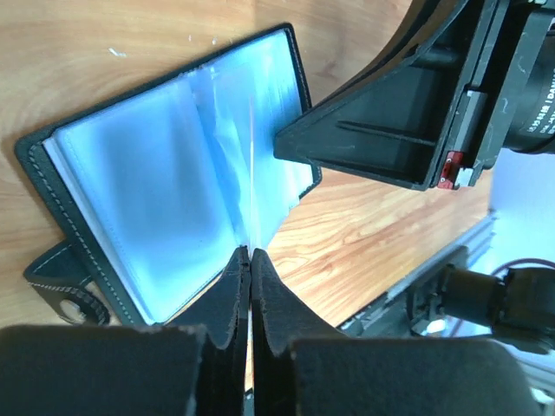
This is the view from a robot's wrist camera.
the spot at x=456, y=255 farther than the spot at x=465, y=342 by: 49.2 centimetres
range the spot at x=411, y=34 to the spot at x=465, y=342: 19.9 centimetres
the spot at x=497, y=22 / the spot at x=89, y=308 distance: 19.4 centimetres
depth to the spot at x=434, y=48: 17.1 centimetres
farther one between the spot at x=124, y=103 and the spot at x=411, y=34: The spot at x=411, y=34
